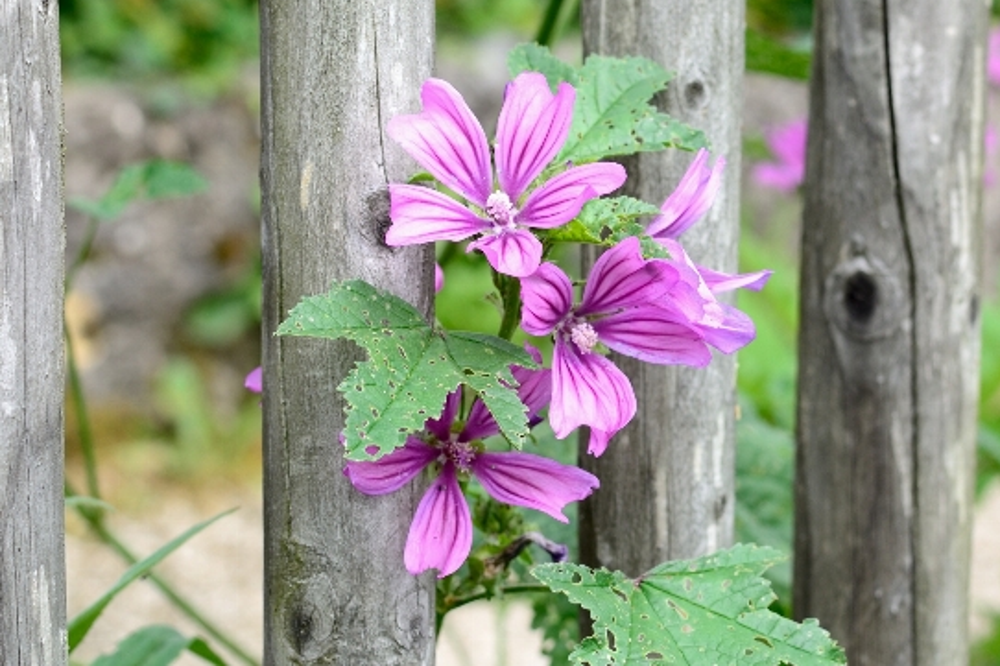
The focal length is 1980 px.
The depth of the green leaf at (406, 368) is 16 inches.
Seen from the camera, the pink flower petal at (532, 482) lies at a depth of 17 inches.
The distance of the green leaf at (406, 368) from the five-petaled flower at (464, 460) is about 2 inches.
